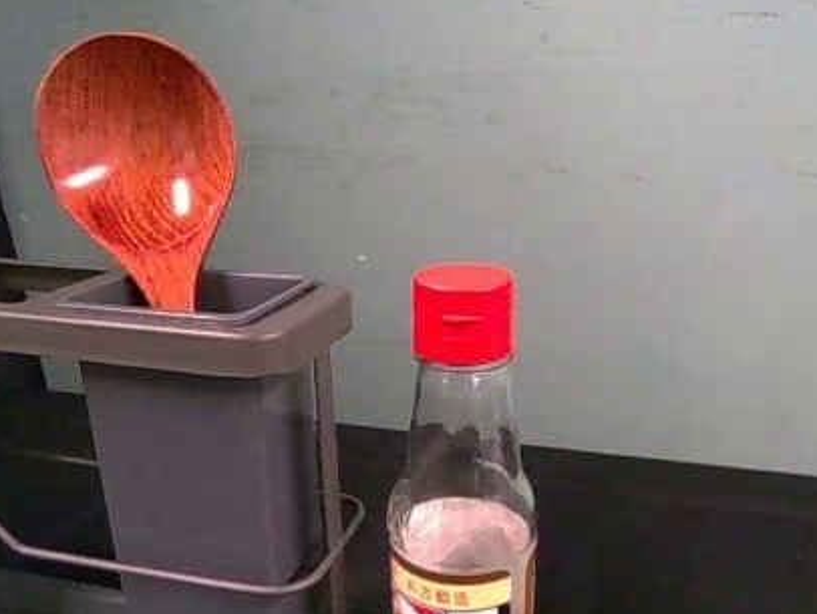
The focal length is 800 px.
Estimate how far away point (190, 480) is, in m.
0.239
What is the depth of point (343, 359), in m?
0.868
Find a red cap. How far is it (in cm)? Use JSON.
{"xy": [463, 300], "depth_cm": 21.1}
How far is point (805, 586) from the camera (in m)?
0.369
